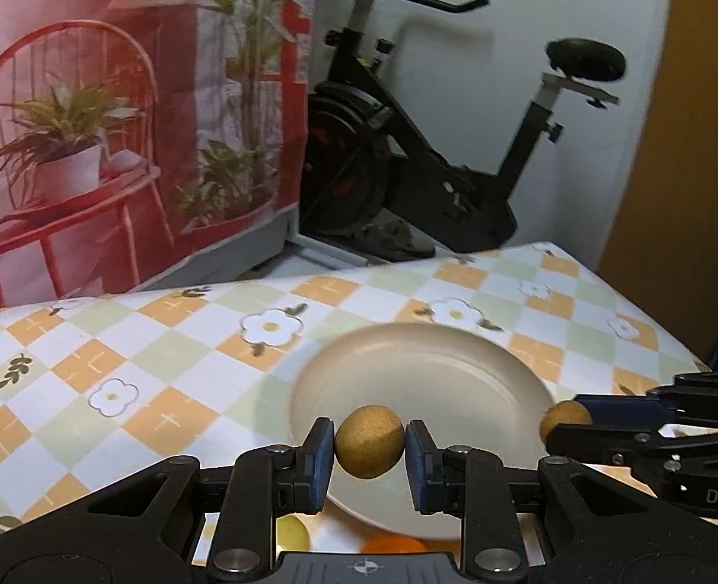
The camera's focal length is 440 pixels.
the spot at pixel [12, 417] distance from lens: 27 centimeters
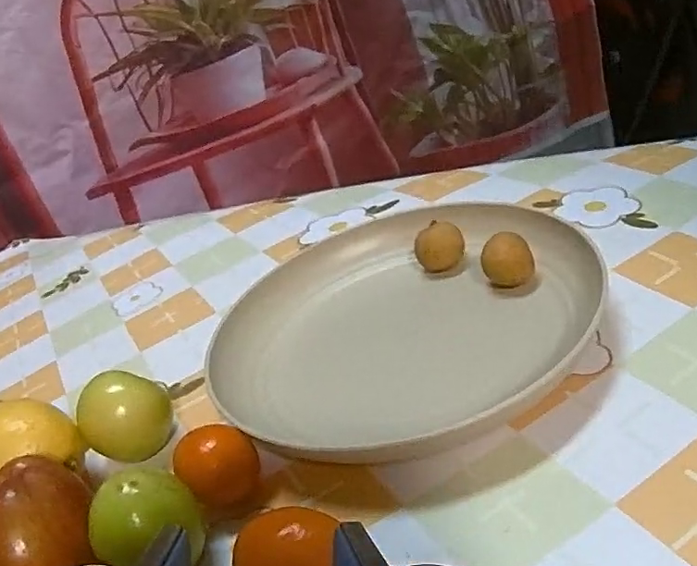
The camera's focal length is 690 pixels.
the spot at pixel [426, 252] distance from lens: 37 centimeters
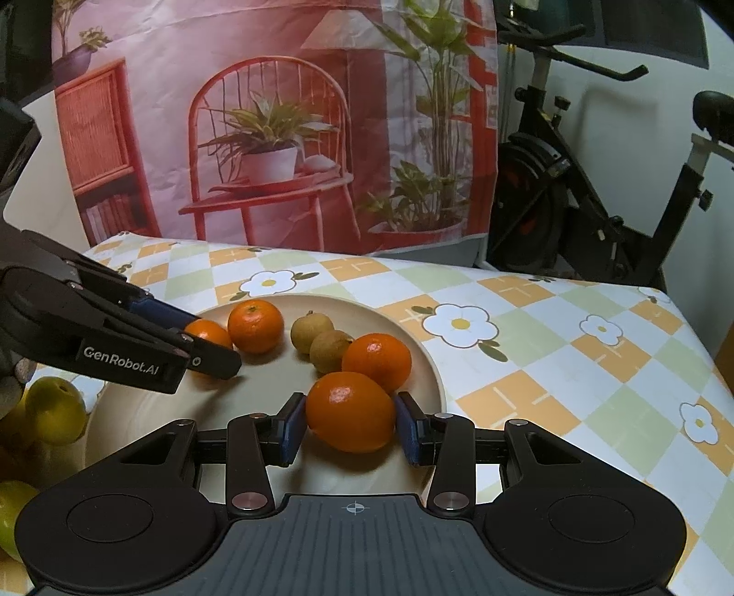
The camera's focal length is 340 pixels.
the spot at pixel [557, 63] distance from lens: 84 centimeters
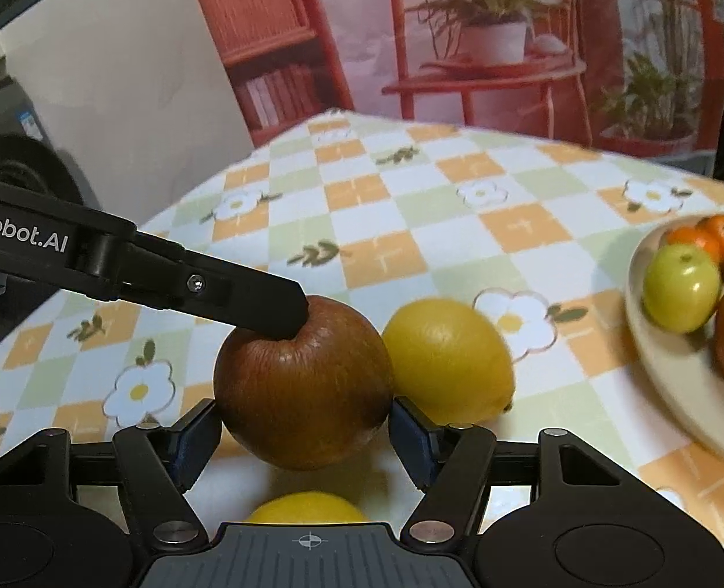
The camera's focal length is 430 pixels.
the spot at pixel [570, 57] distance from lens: 74 centimeters
